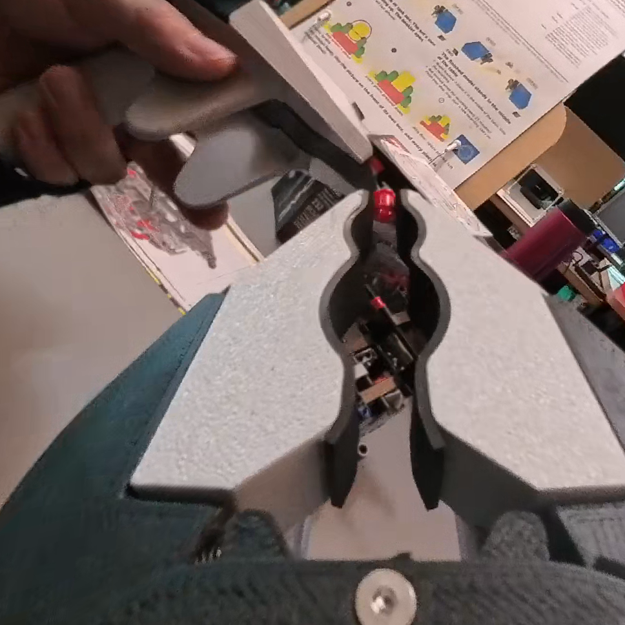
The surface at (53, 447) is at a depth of 8 cm.
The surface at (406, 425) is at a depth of 46 cm.
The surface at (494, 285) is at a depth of 9 cm.
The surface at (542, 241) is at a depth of 63 cm.
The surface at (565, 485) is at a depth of 6 cm.
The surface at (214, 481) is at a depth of 7 cm.
